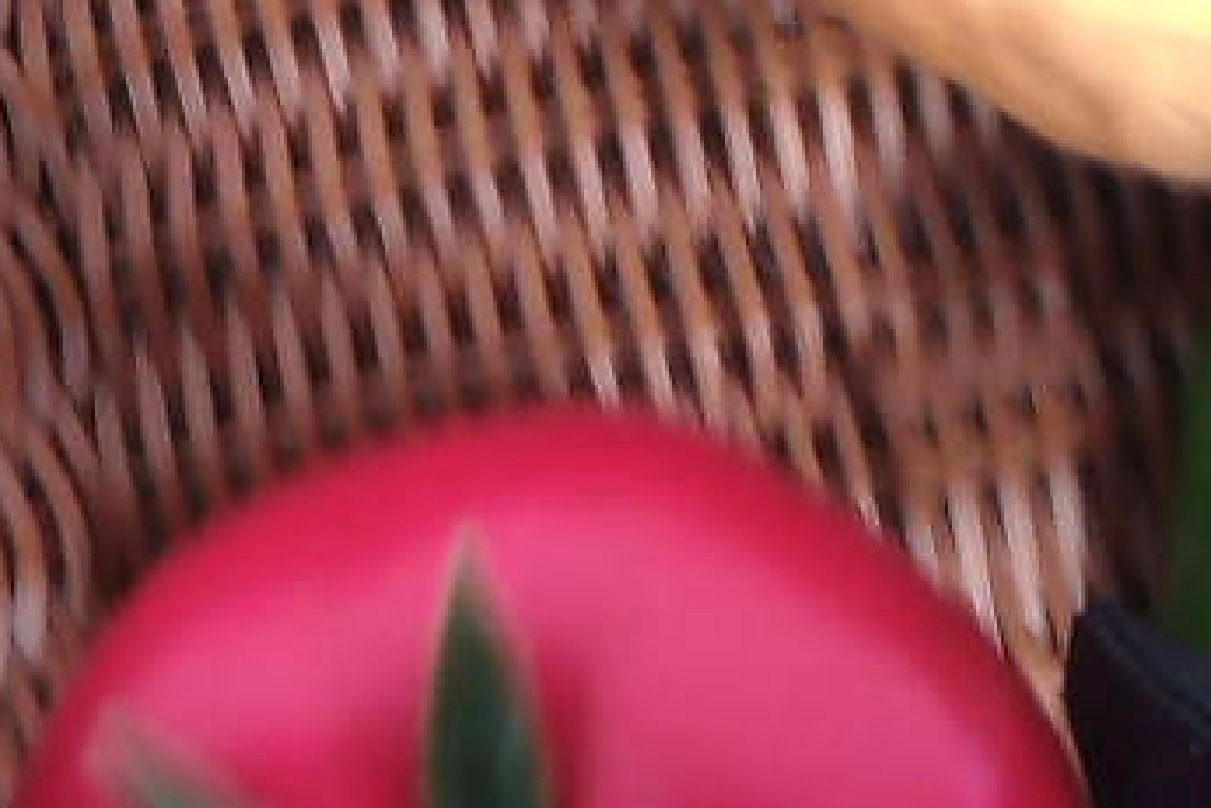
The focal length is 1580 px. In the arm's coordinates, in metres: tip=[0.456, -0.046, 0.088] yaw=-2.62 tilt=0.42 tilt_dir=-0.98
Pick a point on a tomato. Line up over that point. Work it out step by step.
Tomato: pixel (817, 806)
Where the gripper would land: (501, 656)
Offset right in the image ≈ 0.020 m
Offset up in the image ≈ -0.006 m
Image right, in the arm's axes = (cos(yaw), sin(yaw)) = (cos(-2.62), sin(-2.62)) = (-0.867, -0.498)
Image up, in the arm's axes = (-sin(yaw), cos(yaw)) = (0.498, -0.867)
Move = offset right × image right + offset up × image up = 0.020 × (-0.867, -0.498) + (-0.006) × (0.498, -0.867) = (-0.020, -0.005) m
Target = tip + move = (0.456, -0.046) + (-0.020, -0.005) = (0.436, -0.051) m
Distance to move = √((-0.020)² + (-0.005)²) = 0.021 m
Lined up to begin with (within 0.02 m)? 0.021 ≥ 0.02, so no
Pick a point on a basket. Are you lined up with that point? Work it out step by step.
Basket: pixel (36, 12)
Where the gripper would land: (501, 656)
Offset right in the image ≈ -0.052 m
Offset up in the image ≈ 0.061 m
Image right, in the arm's axes = (cos(yaw), sin(yaw)) = (cos(-2.62), sin(-2.62)) = (-0.867, -0.498)
Image up, in the arm's axes = (-sin(yaw), cos(yaw)) = (0.498, -0.867)
Move = offset right × image right + offset up × image up = -0.052 × (-0.867, -0.498) + 0.061 × (0.498, -0.867) = (0.075, -0.027) m
Target = tip + move = (0.456, -0.046) + (0.075, -0.027) = (0.531, -0.073) m
Distance to move = √(0.075² + (-0.027)²) = 0.080 m
Lined up (within 0.02 m)? 0.080 ≥ 0.02, so no
